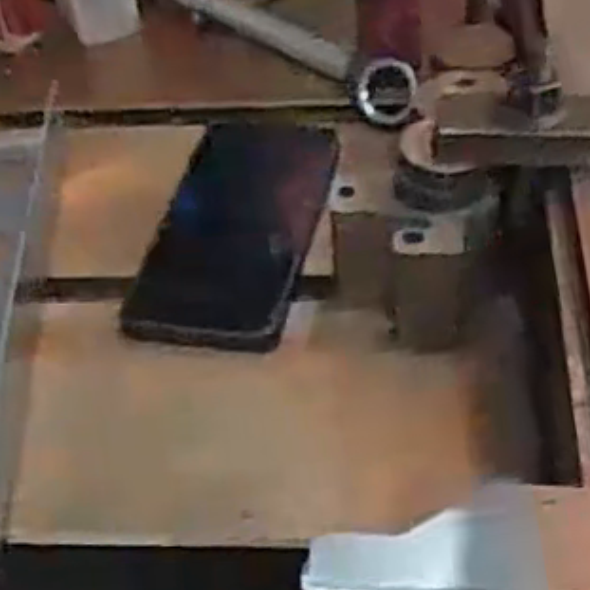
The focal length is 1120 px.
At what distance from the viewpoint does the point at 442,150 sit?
1.641 ft

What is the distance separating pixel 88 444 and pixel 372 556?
0.20m

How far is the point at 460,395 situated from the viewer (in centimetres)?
48.5

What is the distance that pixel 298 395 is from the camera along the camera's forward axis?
1.676 feet

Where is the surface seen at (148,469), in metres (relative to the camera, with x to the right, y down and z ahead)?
(-0.065, 0.078, 0.497)

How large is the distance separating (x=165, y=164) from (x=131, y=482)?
0.21m

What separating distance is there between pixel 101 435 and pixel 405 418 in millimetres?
138

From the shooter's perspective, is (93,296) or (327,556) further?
(93,296)

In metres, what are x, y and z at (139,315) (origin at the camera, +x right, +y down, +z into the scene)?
(-0.077, 0.010, 0.550)

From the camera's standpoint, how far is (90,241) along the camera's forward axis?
600 millimetres

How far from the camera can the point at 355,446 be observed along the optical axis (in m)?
0.48

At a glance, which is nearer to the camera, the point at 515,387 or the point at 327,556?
the point at 327,556

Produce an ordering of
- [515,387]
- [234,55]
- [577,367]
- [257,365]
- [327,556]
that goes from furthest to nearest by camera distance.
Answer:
[234,55], [257,365], [515,387], [577,367], [327,556]

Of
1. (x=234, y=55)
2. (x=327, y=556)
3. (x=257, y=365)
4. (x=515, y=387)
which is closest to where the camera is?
(x=327, y=556)

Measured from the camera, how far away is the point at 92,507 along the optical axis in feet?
1.57

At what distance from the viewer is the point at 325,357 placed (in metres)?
0.52

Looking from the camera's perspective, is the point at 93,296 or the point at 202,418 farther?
the point at 93,296

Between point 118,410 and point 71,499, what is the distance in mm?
53

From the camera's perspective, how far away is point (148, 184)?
62.4 centimetres

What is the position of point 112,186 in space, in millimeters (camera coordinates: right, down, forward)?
(-101, -60, 622)

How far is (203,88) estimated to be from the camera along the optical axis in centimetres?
75.4

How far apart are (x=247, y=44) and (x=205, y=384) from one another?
301 millimetres

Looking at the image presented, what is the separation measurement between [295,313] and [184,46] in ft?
0.96
